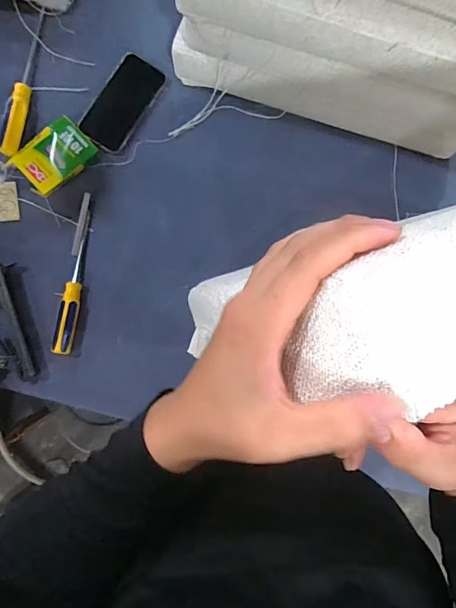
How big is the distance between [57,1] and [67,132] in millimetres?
243

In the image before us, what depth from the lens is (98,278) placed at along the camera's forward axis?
671 mm

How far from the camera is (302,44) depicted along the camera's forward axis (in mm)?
542

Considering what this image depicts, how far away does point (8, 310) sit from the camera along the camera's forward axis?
0.64 m

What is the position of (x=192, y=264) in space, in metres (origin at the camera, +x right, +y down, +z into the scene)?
(-0.063, -0.071, 0.732)

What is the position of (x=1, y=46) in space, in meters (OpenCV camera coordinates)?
(-0.369, -0.420, 0.673)

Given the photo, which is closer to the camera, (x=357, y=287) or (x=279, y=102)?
(x=357, y=287)

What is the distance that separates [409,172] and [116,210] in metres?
0.52

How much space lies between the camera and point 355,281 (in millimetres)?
200

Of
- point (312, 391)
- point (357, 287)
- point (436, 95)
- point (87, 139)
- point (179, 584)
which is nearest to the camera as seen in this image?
point (357, 287)

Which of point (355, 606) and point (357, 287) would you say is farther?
point (355, 606)

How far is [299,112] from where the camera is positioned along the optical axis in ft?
2.24

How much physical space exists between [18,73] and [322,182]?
554 millimetres

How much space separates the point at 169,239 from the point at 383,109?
395 millimetres

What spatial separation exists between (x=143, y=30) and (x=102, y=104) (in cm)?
16.8

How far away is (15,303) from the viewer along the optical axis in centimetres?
64.1

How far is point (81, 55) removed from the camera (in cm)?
70.1

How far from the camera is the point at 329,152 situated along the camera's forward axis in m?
0.73

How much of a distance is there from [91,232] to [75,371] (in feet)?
0.74

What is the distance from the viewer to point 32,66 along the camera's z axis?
684 millimetres

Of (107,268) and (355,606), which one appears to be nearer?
(355,606)

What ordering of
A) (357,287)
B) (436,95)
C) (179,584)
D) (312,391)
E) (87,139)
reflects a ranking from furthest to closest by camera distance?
(87,139) > (436,95) > (179,584) > (312,391) > (357,287)

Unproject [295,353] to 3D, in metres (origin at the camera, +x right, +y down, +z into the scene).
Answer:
(0.039, 0.029, 0.239)
